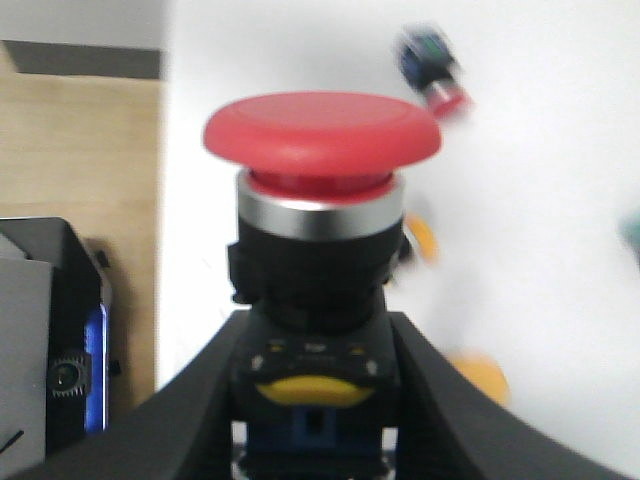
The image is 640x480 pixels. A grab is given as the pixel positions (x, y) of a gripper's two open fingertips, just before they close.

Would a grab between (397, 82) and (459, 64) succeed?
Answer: Yes

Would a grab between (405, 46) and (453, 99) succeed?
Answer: No

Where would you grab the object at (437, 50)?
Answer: [[392, 72], [458, 59]]

